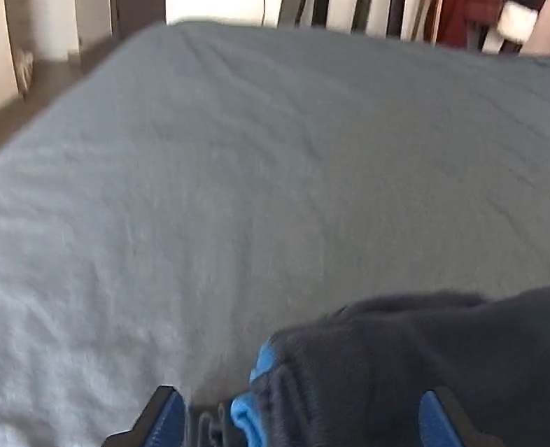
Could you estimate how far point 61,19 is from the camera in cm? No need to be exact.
Roughly 268 centimeters
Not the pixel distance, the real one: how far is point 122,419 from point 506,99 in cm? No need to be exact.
Roughly 106 centimeters
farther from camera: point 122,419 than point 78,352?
No
